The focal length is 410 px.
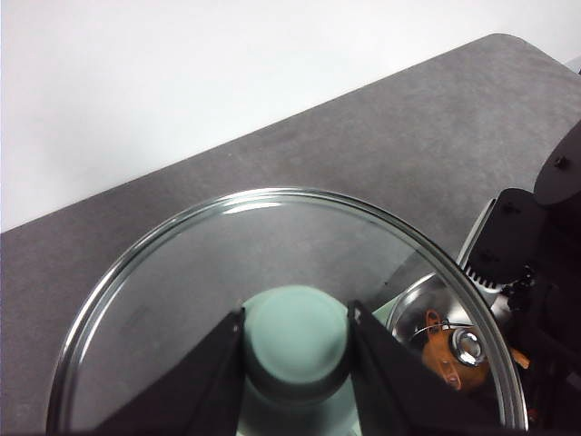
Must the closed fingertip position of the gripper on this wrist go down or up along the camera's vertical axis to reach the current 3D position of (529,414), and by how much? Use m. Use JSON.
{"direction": "down", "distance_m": 0.090}

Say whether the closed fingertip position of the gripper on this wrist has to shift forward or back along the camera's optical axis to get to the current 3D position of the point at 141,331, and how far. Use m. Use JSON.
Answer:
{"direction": "forward", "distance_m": 0.035}

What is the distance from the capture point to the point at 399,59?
27.29 inches

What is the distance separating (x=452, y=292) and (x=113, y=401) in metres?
0.133

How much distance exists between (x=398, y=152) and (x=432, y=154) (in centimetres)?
5.0

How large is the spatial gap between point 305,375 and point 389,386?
0.029m

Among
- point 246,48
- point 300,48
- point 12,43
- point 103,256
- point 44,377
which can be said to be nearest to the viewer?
point 12,43

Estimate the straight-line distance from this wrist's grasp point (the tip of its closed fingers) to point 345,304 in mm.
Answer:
132

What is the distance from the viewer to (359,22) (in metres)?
0.575

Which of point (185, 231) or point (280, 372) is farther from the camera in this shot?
point (185, 231)

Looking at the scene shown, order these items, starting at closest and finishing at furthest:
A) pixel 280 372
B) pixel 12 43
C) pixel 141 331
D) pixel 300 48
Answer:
pixel 280 372 → pixel 141 331 → pixel 12 43 → pixel 300 48

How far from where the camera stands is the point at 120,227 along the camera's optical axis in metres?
0.484

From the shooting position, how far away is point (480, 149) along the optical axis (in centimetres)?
61.8

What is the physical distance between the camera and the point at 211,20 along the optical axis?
1.450 feet

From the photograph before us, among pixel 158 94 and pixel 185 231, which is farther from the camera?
pixel 158 94

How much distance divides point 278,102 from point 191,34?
0.176 metres

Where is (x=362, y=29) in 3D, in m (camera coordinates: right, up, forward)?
(0.093, 0.269, 0.589)

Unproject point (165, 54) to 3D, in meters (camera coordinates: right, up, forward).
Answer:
(-0.139, 0.174, 0.438)

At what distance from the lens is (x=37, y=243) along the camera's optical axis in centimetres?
46.3

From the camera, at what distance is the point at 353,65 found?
0.632 m

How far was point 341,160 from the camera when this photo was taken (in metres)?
0.579

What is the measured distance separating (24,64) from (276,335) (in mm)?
387

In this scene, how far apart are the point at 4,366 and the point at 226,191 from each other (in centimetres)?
29.1

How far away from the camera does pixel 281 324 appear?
10.9 centimetres

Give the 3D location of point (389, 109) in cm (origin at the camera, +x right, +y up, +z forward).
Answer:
(14.6, 17.2, 65.2)

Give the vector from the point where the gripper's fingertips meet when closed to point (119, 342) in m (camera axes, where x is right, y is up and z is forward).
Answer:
(-0.066, -0.016, 0.029)

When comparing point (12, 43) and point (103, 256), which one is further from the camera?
point (103, 256)
